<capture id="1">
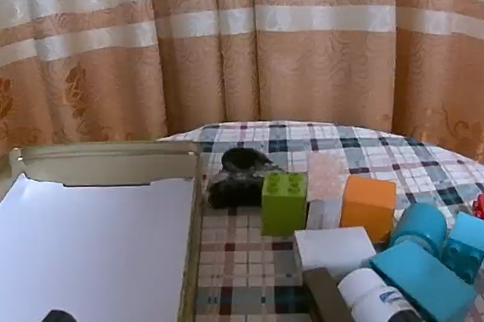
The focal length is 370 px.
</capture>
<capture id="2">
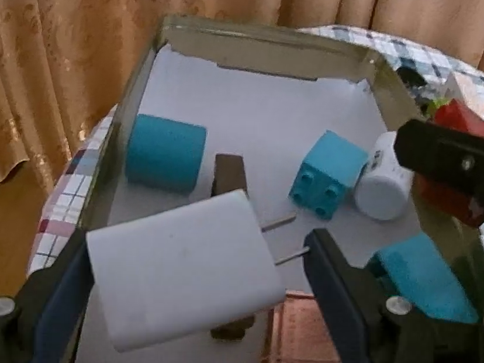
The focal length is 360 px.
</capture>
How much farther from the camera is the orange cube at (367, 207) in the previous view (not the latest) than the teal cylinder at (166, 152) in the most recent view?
7.3 cm.
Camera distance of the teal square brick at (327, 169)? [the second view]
Around 18.8 cm.
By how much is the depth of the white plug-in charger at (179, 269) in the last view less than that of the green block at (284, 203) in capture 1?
17.7 cm.
